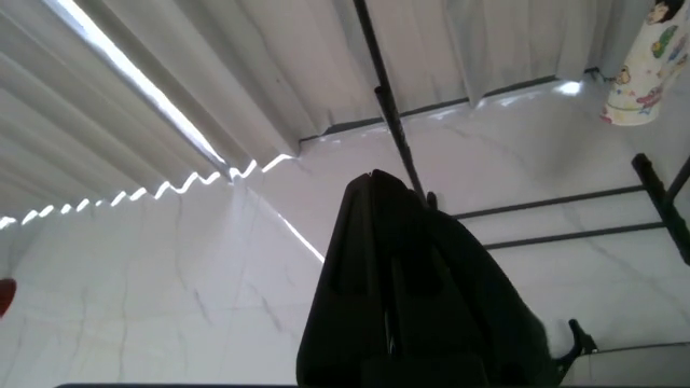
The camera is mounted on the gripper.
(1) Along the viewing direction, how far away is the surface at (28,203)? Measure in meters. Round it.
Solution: 2.3 m
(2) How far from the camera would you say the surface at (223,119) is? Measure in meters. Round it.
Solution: 1.7 m
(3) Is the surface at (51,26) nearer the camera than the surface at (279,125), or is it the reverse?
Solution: the surface at (51,26)
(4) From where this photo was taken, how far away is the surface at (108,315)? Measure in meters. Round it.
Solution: 1.8 m
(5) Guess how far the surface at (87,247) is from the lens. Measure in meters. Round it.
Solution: 2.1 m
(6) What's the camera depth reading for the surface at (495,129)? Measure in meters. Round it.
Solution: 1.5 m
